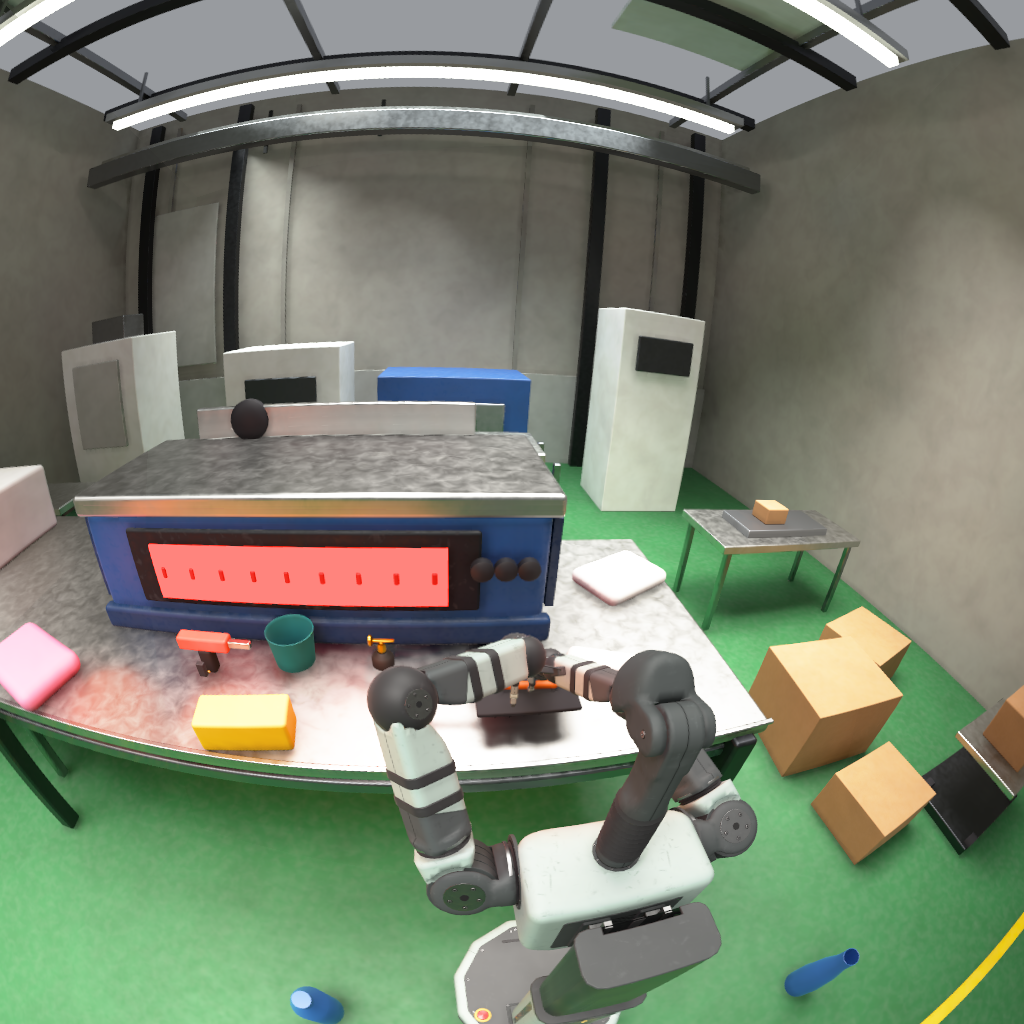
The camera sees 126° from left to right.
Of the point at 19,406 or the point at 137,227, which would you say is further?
the point at 137,227

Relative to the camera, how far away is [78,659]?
40.70 inches

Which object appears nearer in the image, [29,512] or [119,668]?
[119,668]

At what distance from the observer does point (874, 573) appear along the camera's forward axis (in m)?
3.276

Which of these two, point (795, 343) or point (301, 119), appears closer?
point (301, 119)

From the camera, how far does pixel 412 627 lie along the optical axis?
1.434 m

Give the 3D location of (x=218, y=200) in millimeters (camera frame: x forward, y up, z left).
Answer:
(4245, 4047, 3813)

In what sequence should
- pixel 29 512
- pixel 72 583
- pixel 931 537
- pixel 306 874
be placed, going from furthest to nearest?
pixel 931 537, pixel 29 512, pixel 72 583, pixel 306 874

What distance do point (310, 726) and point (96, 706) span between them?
29.69 inches

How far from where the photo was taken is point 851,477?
3585 mm

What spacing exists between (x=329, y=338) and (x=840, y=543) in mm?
5864

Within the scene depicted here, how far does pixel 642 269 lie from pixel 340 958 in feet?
22.810

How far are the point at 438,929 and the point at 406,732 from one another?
4.639ft

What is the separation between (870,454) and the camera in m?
3.330

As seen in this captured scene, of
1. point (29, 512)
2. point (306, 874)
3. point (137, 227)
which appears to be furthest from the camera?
point (137, 227)

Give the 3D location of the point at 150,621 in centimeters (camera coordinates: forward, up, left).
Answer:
(129.1, -39.4, 130.0)

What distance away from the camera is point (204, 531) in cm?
120.8

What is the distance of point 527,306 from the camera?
5.511 metres

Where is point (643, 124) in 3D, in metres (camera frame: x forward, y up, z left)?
(4.590, 5.241, -1.779)

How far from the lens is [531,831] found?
5.336 feet

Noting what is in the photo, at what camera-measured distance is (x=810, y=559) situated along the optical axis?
13.328ft

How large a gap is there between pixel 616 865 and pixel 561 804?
1.516 m

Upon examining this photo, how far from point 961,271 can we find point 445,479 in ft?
13.456
